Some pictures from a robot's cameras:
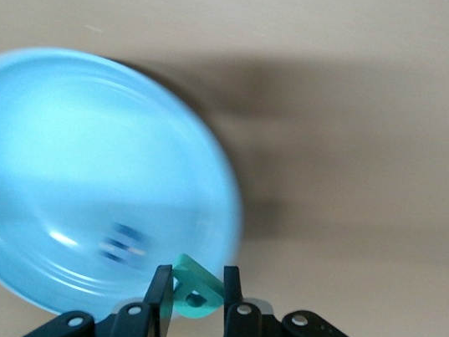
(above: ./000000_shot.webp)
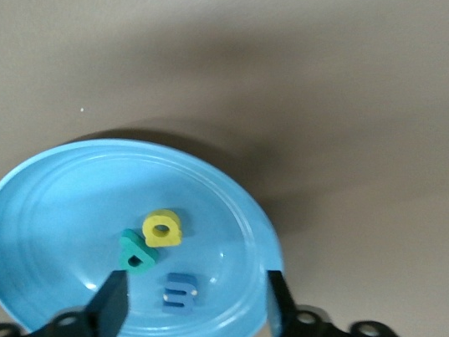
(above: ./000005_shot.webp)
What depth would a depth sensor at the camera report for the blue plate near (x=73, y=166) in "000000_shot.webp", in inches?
8.5 inches.

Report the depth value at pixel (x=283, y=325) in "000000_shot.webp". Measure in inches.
4.4 inches.

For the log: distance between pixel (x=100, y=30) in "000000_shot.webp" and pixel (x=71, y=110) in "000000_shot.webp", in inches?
2.1 inches.

